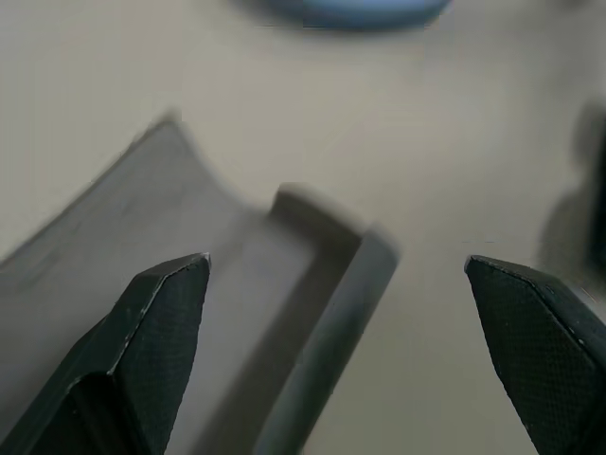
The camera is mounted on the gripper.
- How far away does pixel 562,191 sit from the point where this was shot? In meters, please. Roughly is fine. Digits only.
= 0.20
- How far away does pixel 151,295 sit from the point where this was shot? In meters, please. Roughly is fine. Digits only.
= 0.07
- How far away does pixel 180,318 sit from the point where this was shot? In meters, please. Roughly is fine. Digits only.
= 0.08
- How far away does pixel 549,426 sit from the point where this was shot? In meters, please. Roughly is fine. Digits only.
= 0.07
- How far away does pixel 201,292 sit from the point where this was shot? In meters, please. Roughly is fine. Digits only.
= 0.10
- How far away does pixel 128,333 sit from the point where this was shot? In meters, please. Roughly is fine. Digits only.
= 0.06
